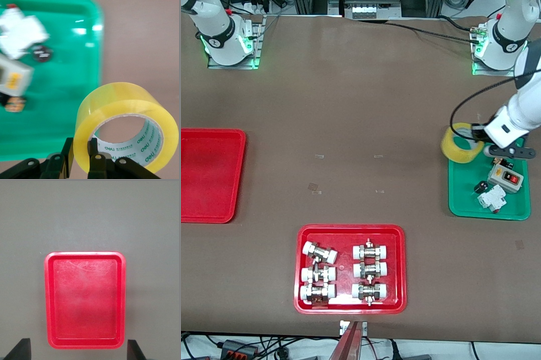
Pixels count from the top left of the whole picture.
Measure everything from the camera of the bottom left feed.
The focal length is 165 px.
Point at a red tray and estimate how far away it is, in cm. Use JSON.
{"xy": [85, 300], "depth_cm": 57.7}
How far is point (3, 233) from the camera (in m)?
0.552
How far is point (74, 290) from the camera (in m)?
0.573
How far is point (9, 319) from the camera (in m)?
0.589
